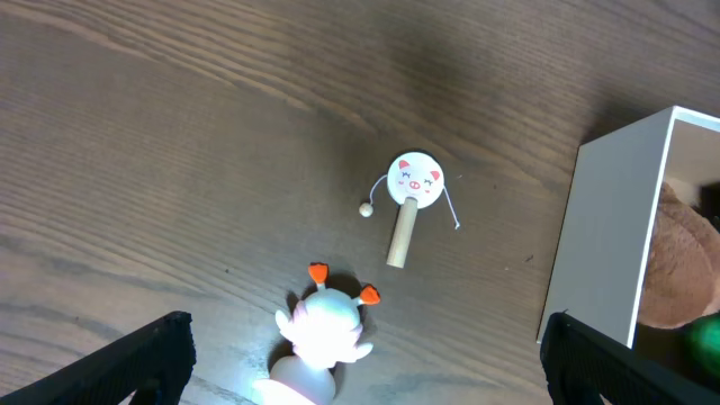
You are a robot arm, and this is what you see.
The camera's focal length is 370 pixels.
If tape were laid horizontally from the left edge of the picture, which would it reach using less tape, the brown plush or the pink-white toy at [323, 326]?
the pink-white toy
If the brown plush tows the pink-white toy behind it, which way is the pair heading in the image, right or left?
right
